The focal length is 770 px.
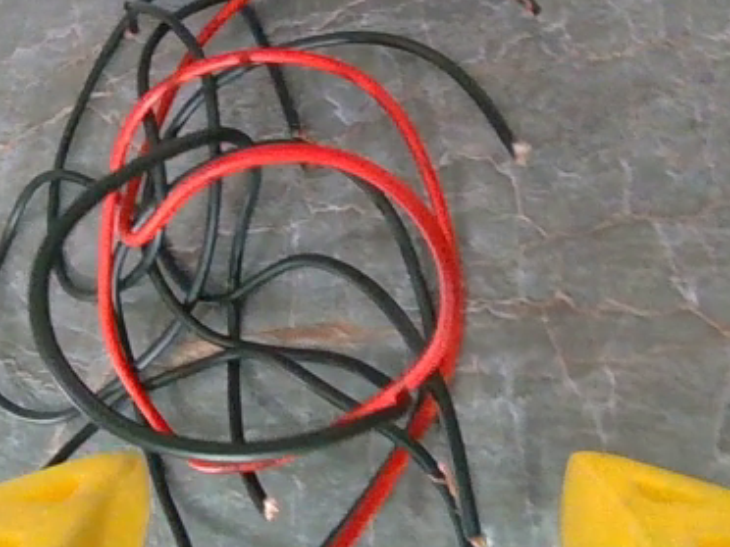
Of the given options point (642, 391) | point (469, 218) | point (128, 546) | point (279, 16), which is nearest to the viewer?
point (128, 546)

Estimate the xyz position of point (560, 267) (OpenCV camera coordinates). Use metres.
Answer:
(0.042, -0.002, 0.167)

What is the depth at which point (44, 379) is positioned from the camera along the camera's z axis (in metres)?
0.228

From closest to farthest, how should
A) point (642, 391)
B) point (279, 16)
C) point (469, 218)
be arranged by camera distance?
point (642, 391) → point (469, 218) → point (279, 16)

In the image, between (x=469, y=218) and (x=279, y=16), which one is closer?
(x=469, y=218)

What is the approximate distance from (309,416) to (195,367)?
35mm

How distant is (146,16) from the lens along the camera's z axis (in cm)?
24.5

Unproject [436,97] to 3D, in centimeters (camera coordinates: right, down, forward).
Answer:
(1.8, -4.4, 19.0)

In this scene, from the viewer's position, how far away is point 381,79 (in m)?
0.199

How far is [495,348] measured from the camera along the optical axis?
0.556 feet

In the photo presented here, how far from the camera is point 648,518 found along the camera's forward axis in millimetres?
75

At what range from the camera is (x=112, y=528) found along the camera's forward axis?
0.274ft

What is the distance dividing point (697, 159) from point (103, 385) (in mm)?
164

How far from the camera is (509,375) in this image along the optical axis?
16.7 cm

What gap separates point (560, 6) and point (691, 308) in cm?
7.8

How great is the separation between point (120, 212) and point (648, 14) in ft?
0.446

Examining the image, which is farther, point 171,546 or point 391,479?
point 171,546

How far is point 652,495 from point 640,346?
7.9cm

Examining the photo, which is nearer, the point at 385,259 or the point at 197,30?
the point at 385,259

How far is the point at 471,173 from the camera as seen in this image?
18.1 centimetres

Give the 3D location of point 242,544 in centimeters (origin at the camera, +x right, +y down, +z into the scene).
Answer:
(-2.9, 6.3, 18.7)

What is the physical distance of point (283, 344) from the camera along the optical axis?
7.63 inches

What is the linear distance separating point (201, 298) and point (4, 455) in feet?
0.269
